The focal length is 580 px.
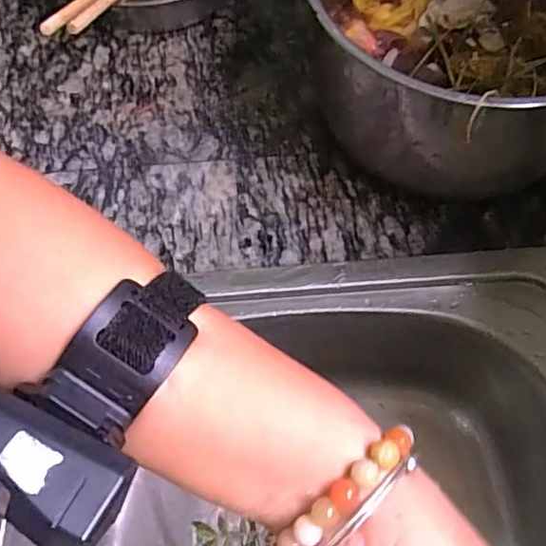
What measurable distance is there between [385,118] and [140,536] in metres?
0.38

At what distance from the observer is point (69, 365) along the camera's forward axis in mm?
217

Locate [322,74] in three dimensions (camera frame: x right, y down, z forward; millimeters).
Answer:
(42, -169, 486)

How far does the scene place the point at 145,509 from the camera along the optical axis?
489 mm

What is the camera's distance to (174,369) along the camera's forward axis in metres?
0.22

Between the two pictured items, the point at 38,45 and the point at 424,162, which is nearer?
the point at 424,162

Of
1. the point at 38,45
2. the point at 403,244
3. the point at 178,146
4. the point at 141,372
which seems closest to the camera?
the point at 141,372

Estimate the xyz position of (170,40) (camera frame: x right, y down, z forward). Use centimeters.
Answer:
(-9.1, -20.9, 52.1)

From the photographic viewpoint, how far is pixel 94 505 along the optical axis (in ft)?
0.64

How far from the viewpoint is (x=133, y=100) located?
0.49 meters

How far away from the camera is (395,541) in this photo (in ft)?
0.65

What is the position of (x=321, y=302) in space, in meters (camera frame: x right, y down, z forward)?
(0.035, 0.021, 0.410)

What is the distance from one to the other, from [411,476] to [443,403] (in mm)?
289

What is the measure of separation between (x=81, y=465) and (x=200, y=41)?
419mm

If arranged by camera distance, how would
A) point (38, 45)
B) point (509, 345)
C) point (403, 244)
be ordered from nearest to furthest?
1. point (509, 345)
2. point (403, 244)
3. point (38, 45)

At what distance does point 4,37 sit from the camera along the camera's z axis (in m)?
0.53

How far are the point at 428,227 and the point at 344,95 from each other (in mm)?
129

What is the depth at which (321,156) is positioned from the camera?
459 mm

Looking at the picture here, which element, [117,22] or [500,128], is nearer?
[500,128]

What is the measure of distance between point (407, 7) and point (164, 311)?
35.6 cm

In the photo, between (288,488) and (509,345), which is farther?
(509,345)

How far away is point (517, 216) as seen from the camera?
428 millimetres

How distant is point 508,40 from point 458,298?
8.25 inches
